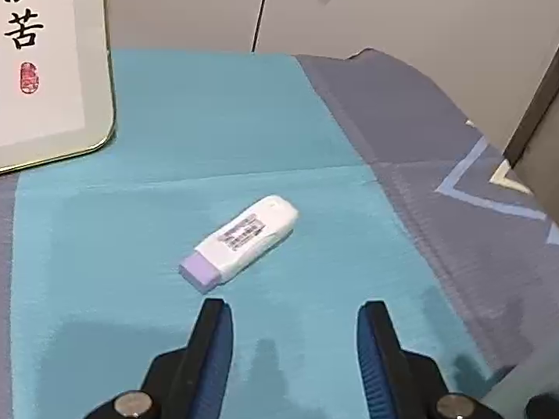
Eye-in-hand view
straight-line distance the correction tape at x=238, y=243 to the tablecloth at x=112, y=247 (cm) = 7.3
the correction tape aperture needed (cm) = 2.7
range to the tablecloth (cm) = 25.5
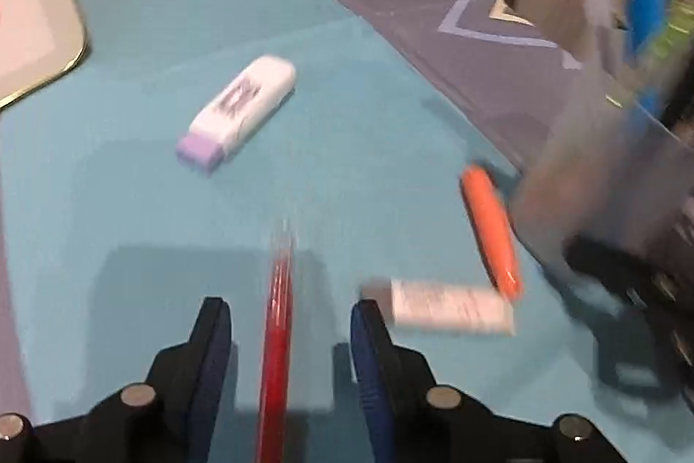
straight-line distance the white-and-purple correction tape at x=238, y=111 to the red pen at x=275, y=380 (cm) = 12.5
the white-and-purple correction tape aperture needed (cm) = 2.7
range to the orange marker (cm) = 18.3
